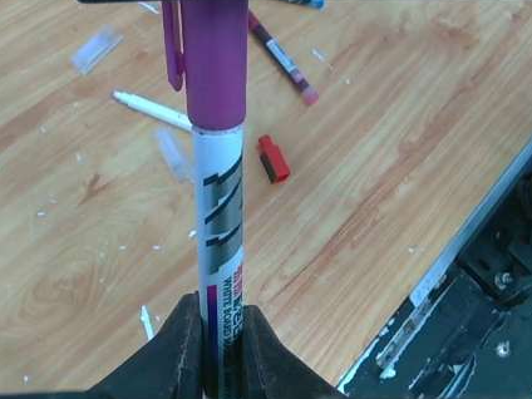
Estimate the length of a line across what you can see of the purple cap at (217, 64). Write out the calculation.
True size ≈ 1.1 cm
Edge pixels: (185, 66), (246, 63)
Size in pixels = √((246 - 185)² + (66 - 63)²) = 61 px
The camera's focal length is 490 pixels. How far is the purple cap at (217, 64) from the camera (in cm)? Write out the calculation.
Depth = focal length × true size / size in pixels = 490 × 1.1 / 61 = 8.8 cm
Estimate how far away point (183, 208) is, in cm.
32.9
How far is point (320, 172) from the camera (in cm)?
36.5
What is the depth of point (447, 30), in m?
0.447
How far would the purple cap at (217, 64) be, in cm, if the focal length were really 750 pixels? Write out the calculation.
Depth = focal length × true size / size in pixels = 750 × 1.1 / 61 = 13.5 cm
